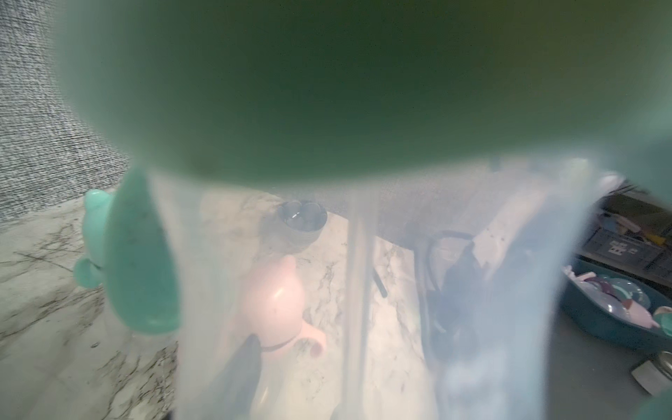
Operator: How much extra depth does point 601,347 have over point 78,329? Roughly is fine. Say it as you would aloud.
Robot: Two hundred thirty millimetres.
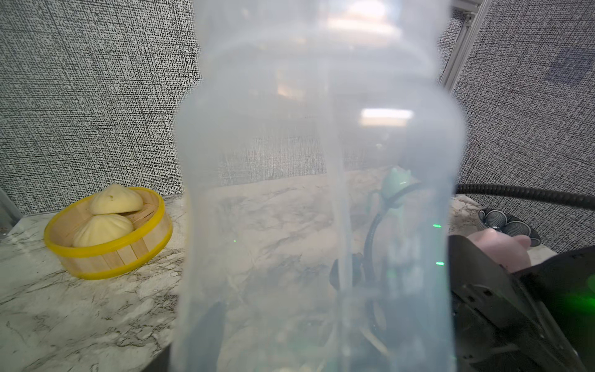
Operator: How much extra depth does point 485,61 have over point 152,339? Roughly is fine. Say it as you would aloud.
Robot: Three hundred forty-six millimetres.
